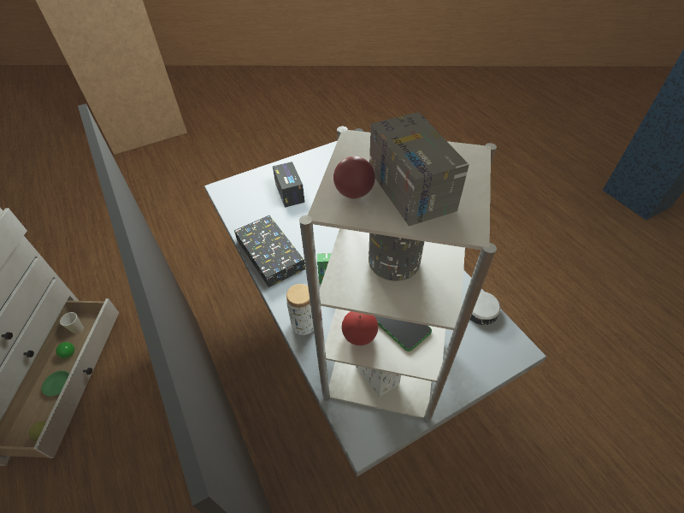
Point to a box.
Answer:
[288, 184]

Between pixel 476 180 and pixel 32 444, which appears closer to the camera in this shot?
pixel 476 180

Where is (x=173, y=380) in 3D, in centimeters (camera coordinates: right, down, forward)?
(-24.4, 18.0, 62.2)

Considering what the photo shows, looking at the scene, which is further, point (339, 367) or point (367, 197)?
point (339, 367)

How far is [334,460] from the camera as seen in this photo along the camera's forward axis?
1.54 m

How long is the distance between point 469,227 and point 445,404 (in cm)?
56.2

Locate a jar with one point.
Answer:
(299,309)

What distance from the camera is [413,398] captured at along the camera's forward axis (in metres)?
0.96

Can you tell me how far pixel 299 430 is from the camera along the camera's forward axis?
161.0 cm

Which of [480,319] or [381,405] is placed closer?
[381,405]

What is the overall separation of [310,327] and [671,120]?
2.02 meters

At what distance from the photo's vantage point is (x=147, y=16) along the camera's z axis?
2.33m

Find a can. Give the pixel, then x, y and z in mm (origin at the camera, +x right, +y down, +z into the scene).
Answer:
(486,309), at (357, 133, 1070)

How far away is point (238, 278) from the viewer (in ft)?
6.83

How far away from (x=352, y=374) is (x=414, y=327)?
0.23 metres

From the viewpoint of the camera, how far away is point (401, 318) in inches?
26.07

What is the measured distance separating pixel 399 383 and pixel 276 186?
77.7cm

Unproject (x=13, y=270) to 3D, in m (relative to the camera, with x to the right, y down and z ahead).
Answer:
(-1.181, 0.051, 1.549)

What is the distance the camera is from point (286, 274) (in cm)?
117.8

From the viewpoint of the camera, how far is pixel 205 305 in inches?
78.07
